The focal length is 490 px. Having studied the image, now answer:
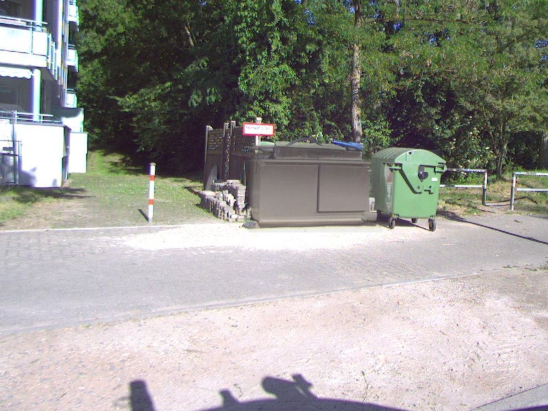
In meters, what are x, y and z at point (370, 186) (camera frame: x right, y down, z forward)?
(2.25, -0.43, 11.26)

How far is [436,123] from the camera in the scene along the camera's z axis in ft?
70.0

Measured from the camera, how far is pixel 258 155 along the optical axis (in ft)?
35.6

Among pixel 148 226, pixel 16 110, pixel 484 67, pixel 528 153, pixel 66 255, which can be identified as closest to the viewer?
pixel 66 255

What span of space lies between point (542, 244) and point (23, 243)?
7.65m

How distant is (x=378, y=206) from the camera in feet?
30.7

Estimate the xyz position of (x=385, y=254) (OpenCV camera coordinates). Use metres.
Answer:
(1.59, 0.67, 6.87)

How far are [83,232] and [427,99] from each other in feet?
63.7

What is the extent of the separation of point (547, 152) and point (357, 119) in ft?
47.9

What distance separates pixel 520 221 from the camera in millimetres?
10070

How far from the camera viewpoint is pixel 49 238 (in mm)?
6858

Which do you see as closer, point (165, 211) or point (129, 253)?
point (129, 253)

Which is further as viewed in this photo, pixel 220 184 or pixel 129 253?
pixel 220 184

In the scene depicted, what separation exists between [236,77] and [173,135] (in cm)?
856

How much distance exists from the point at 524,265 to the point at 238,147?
564 cm

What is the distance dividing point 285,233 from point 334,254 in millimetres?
1526

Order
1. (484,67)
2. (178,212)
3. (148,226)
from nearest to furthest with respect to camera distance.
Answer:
(148,226)
(178,212)
(484,67)

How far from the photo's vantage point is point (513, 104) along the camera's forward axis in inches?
567

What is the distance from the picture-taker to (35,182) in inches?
602

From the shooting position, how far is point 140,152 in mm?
28984

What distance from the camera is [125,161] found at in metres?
26.6

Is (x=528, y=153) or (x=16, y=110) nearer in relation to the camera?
(x=16, y=110)

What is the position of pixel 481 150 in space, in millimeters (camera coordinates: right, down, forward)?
(9052, -2304, 20480)
